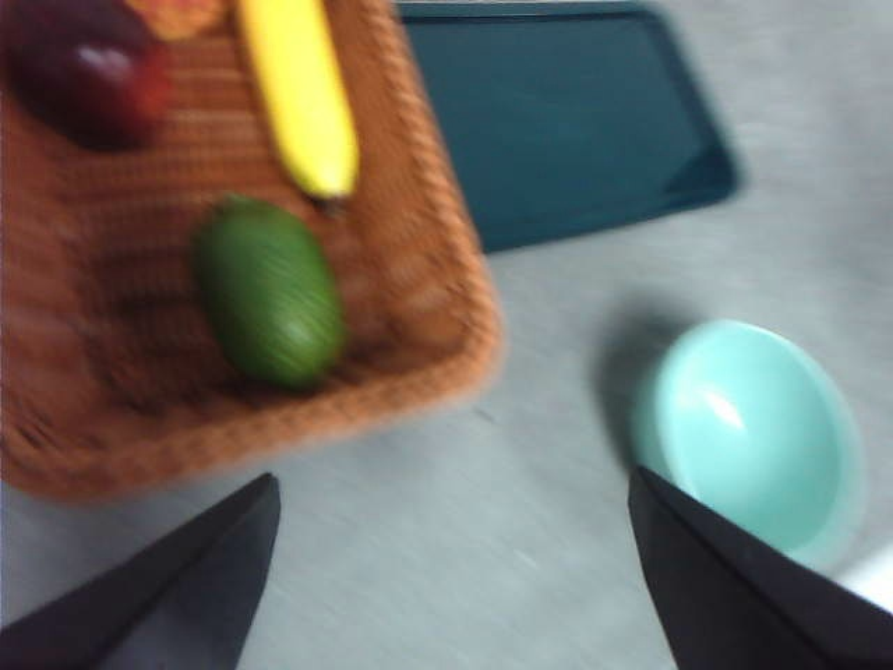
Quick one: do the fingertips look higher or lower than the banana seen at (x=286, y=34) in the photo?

lower

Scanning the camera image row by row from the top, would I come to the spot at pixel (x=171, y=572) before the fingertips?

no

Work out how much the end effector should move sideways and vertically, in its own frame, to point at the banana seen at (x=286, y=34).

8.2 centimeters to the left, 10.0 centimeters up

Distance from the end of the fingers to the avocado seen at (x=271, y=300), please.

15.6 centimeters

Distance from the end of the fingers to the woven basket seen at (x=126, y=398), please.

20.7 centimeters

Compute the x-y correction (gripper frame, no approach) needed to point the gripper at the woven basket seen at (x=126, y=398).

14.3 centimeters to the left, 5.0 centimeters down

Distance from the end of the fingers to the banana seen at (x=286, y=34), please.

26.5 centimeters

